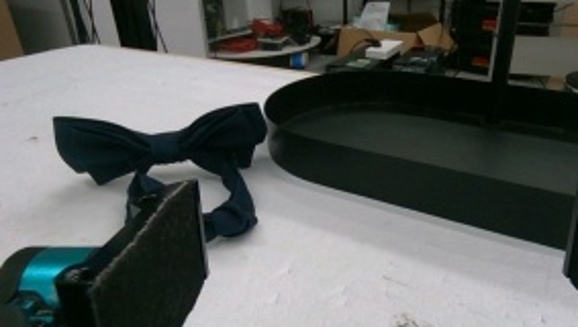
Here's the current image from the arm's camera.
Query: Which is the closer of the two, the surface at 403,11 or the surface at 113,248?
Result: The surface at 113,248
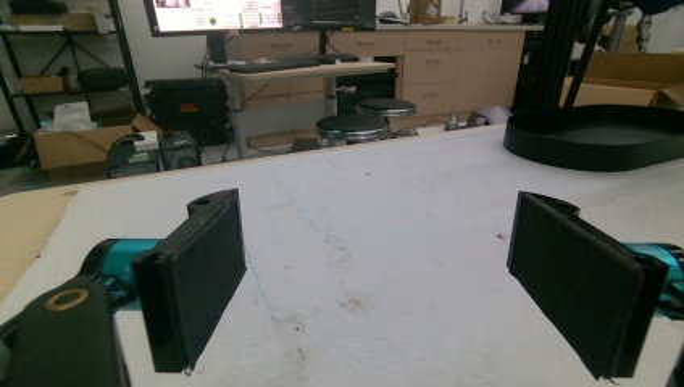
Query: Which is the closer of the two, the surface at 79,68 or the surface at 334,105?
Result: The surface at 334,105
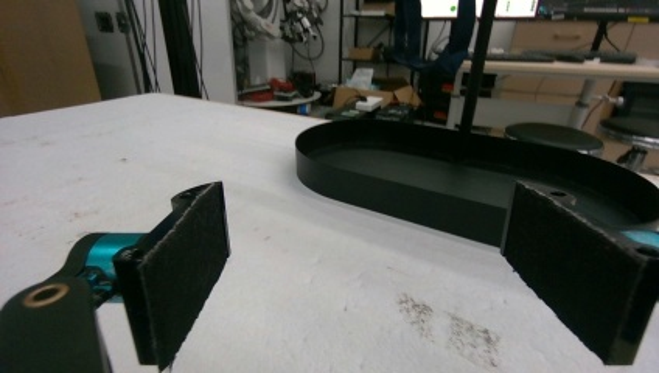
Query: Which is the closer of the two, the surface at 168,292 or the surface at 39,277?
Result: The surface at 168,292
